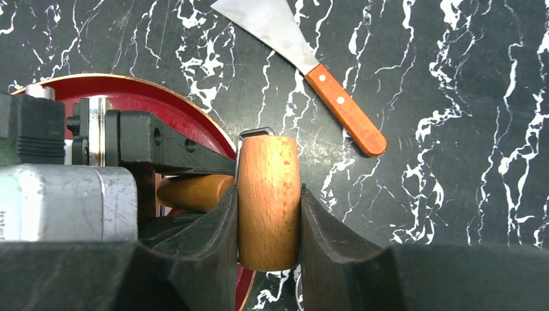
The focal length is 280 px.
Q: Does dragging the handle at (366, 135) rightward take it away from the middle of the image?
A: yes
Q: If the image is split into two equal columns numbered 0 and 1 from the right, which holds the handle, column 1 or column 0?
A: column 0
